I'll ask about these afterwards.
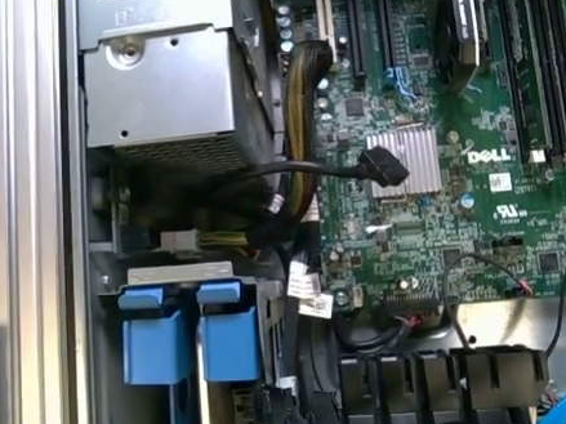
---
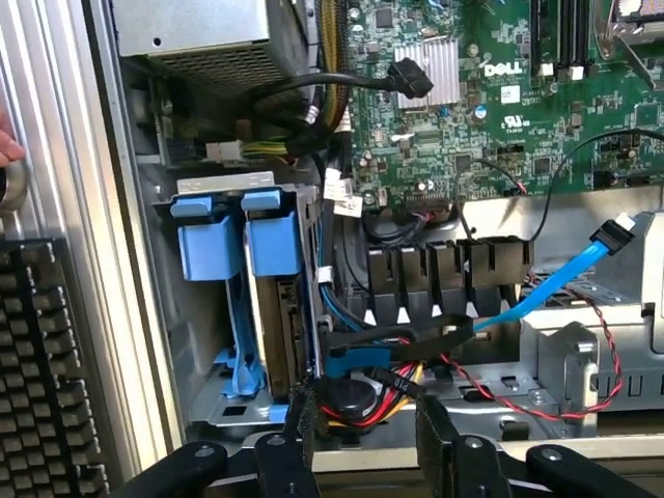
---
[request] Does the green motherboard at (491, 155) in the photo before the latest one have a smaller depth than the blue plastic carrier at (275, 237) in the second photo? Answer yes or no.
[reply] No
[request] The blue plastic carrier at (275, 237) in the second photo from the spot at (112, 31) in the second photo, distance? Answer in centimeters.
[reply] Roughly 10.8 cm
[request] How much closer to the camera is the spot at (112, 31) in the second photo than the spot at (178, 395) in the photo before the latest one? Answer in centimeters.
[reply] 5.6 cm
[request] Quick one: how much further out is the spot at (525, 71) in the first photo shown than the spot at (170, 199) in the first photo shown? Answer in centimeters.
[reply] Roughly 4.3 cm
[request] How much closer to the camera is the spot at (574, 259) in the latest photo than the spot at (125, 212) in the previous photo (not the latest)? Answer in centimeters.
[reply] 3.1 cm
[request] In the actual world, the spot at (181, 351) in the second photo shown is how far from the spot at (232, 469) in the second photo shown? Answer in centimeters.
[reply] Roughly 13.1 cm
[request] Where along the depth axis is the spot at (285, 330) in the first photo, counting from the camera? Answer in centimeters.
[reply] Roughly 26.8 cm
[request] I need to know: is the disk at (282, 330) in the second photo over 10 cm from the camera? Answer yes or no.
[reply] Yes
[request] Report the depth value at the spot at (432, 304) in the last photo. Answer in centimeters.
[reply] Roughly 25.2 cm
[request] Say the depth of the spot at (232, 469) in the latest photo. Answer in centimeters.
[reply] Roughly 9.4 cm
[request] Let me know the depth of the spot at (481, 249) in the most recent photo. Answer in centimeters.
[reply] Roughly 24.5 cm
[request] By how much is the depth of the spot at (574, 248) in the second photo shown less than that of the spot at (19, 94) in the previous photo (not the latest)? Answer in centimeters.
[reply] 6.8 cm
